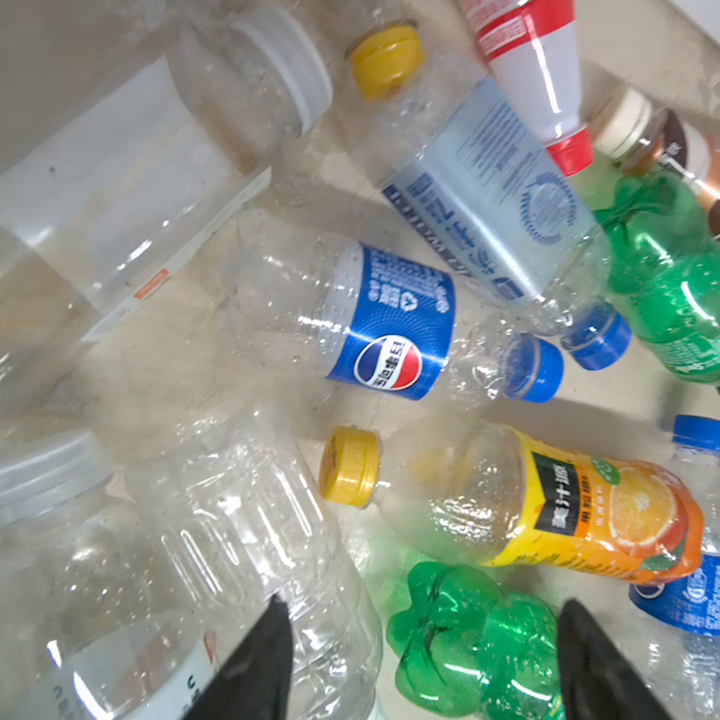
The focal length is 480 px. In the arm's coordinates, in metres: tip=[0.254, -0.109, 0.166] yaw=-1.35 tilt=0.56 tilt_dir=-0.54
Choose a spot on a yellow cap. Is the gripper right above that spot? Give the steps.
Yellow cap: at (352, 449)
Spot straight below the gripper: (307, 438)
Gap right in the picture ≈ 0.012 m
Gap up in the picture ≈ 0.004 m
Picture right, in the arm's axes = (cos(yaw), sin(yaw)) = (cos(-1.35), sin(-1.35)) = (0.219, -0.976)
Picture up, in the arm's axes = (-sin(yaw), cos(yaw)) = (0.976, 0.219)
Move = gap right * picture right + gap up * picture up = 0.012 * (0.219, -0.976) + 0.004 * (0.976, 0.219) = (0.007, -0.011) m
New position = tip + move = (0.254, -0.109) + (0.007, -0.011) = (0.261, -0.120) m
Length of the move = sqrt(0.007^2 + (-0.011)^2) = 0.013 m
Lined up (within 0.02 m)? 0.013 < 0.02, so yes
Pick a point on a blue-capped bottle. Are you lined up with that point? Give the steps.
Blue-capped bottle: at (333, 309)
Spot straight below the gripper: (307, 438)
Gap right in the picture ≈ 0.001 m
Gap up in the picture ≈ 0.058 m
Picture right, in the arm's axes = (cos(yaw), sin(yaw)) = (cos(-1.35), sin(-1.35)) = (0.219, -0.976)
Picture up, in the arm's axes = (-sin(yaw), cos(yaw)) = (0.976, 0.219)
Move = gap right * picture right + gap up * picture up = 0.001 * (0.219, -0.976) + 0.058 * (0.976, 0.219) = (0.057, 0.012) m
New position = tip + move = (0.254, -0.109) + (0.057, 0.012) = (0.311, -0.097) m
Length of the move = sqrt(0.057^2 + 0.012^2) = 0.058 m
Lined up (within 0.02 m)? 0.058 >= 0.02, so no
